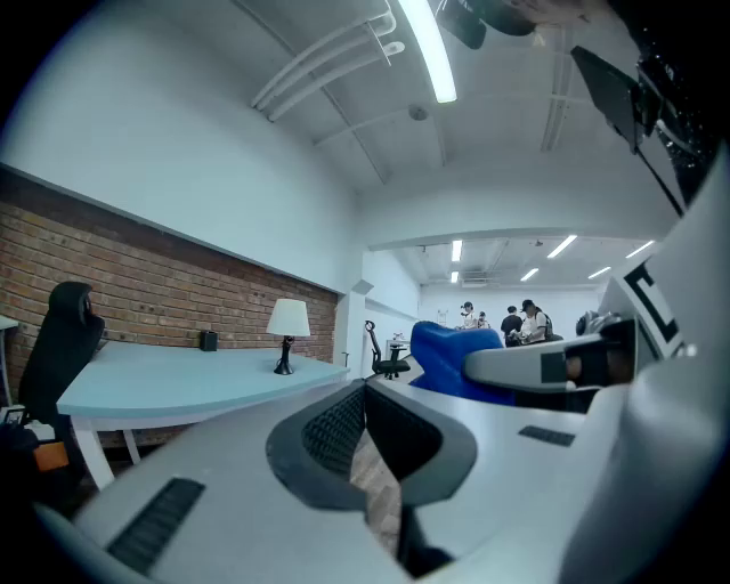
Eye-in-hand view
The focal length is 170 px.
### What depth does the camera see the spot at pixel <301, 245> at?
It's roughly 1603 mm from the lens.

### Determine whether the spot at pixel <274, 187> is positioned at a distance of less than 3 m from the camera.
Yes

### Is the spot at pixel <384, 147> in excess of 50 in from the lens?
Yes

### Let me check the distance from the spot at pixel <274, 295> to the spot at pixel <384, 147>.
About 2321 mm.

